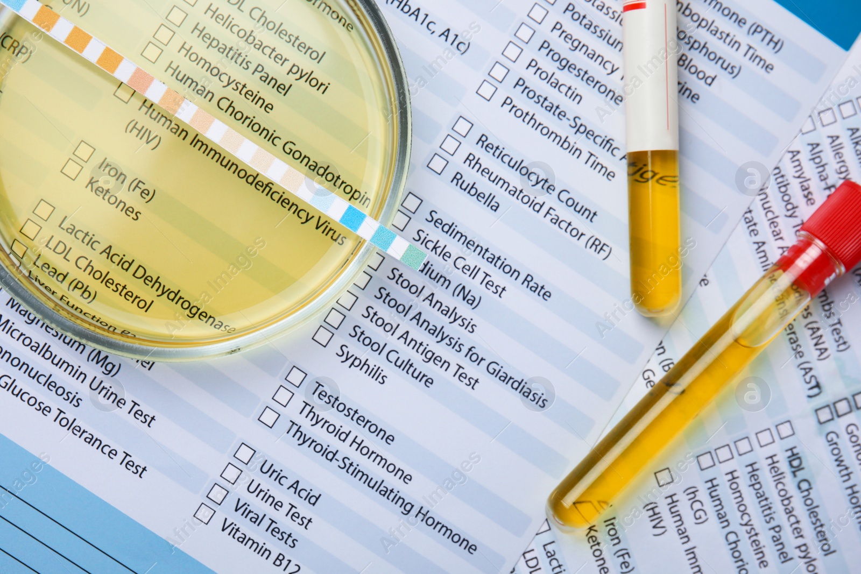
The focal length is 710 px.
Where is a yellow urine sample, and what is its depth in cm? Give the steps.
Location: (677, 401)
Opposite edges: (555, 522), (793, 277)
Size in the image = √((793 - 555)² + (522 - 277)²) = 342 px
True size ≈ 7.8 cm
Depth = focal length × true size / size in the image = 710 × 7.8 / 342 = 16.2 cm
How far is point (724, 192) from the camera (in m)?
0.169
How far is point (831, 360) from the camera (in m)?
0.168
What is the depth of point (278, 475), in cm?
16.6
